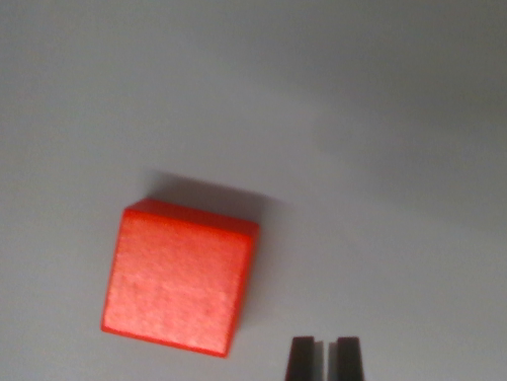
Q1. check: width of the red block at (183,258) < 1.9 cm? Answer yes or no.
A1. No.

Q2. Find the distance between the red block at (183,258) and the camera.
A2. 21.0 cm.

